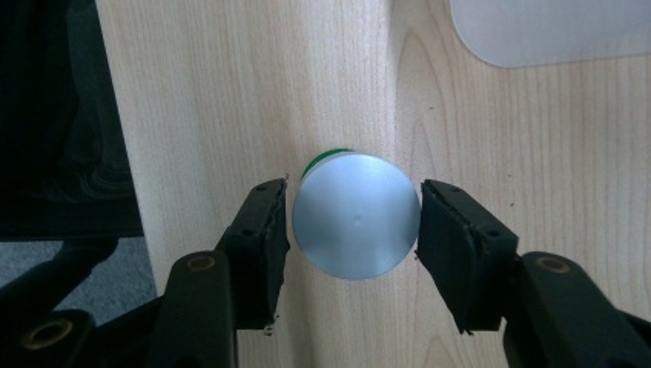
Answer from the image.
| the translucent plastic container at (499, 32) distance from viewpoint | 149 mm |
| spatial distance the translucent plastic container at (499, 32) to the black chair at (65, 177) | 343 mm |
